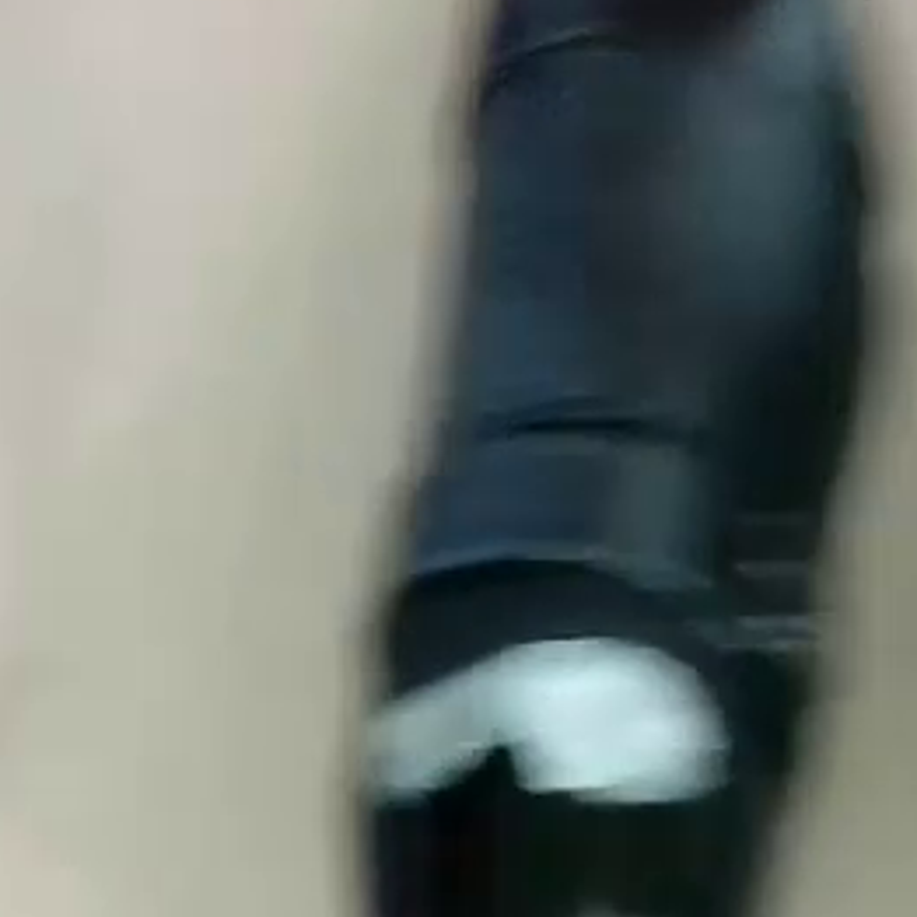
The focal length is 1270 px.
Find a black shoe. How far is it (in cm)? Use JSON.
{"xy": [596, 684], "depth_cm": 18.0}
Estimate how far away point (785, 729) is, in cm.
20.3
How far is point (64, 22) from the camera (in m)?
0.260
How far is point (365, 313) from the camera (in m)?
0.267
